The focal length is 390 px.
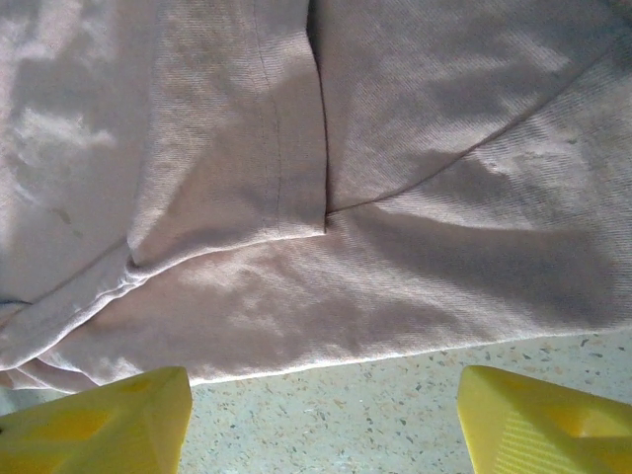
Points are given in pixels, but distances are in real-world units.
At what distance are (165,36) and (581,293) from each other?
0.18 m

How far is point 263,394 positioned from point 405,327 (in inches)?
4.24

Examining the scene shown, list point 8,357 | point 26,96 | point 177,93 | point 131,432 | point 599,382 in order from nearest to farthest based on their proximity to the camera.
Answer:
1. point 131,432
2. point 599,382
3. point 177,93
4. point 26,96
5. point 8,357

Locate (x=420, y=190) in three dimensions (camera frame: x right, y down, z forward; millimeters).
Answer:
(36, -18, 136)

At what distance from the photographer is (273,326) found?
7.78 inches

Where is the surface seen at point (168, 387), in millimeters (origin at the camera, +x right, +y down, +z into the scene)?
(-31, 31, 81)

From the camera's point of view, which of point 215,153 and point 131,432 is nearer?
point 131,432

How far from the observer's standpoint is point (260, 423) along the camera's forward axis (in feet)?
0.77

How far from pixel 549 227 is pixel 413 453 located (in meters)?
0.13

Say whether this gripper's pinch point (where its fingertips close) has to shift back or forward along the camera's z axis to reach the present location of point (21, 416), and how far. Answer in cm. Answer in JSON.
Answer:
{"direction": "back", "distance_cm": 2.6}

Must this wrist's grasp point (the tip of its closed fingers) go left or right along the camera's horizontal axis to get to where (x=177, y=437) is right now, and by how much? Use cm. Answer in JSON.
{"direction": "left", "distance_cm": 3.3}

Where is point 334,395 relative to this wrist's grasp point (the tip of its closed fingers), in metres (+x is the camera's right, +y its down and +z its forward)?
(0.007, 0.044, 0.103)

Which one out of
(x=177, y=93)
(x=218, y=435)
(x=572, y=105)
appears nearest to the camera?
(x=572, y=105)

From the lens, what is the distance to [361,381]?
0.18m

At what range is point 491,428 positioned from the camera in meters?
0.08

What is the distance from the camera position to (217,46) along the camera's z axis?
0.489 ft

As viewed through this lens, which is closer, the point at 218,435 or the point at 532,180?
the point at 532,180

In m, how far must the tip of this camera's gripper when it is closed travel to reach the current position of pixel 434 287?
0.07

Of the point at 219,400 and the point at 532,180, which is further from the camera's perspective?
the point at 219,400

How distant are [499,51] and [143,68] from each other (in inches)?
5.87

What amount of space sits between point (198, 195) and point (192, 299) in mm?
73

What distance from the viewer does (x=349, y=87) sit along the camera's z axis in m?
0.13

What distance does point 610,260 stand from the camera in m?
0.12

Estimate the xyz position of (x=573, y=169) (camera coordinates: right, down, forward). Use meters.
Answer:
(0.075, -0.021, 0.112)

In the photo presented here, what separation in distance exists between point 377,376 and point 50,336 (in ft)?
0.90

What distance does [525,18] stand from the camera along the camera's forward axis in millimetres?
104

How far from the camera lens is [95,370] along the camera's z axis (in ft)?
0.99
